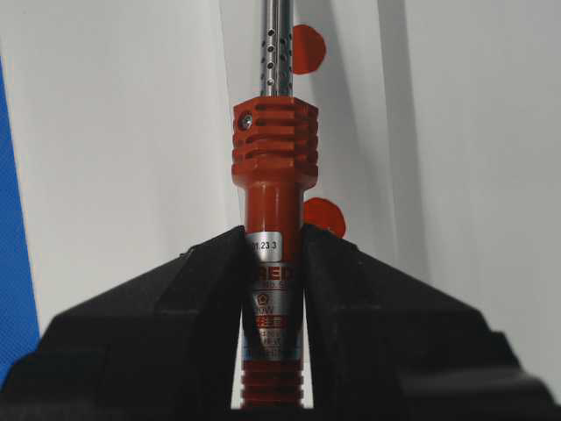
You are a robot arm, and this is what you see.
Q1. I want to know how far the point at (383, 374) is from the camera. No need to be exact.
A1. Estimated at 7 cm.

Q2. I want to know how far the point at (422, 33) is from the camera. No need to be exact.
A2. Estimated at 22 cm.

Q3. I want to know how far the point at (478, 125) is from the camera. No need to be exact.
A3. Estimated at 22 cm.

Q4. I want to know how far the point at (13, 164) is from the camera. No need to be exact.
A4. Estimated at 23 cm.

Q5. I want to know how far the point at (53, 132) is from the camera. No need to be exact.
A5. Estimated at 23 cm.

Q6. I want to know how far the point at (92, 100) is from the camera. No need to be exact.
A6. Estimated at 23 cm.

